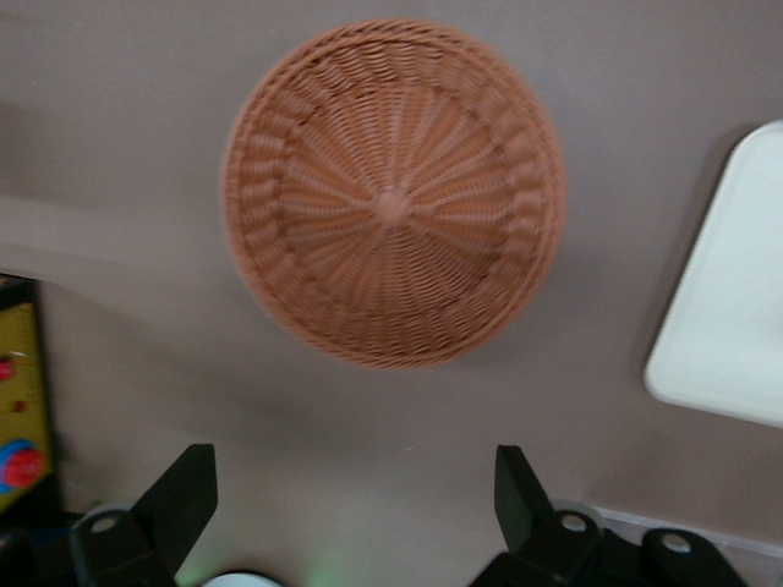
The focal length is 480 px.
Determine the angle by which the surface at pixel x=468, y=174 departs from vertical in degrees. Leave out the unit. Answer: 89
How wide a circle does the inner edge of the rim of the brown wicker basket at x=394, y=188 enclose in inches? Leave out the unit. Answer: 10.8
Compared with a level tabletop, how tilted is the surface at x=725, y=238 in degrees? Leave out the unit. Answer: 1
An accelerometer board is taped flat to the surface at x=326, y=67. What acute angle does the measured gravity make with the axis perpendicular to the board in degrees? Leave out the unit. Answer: 54
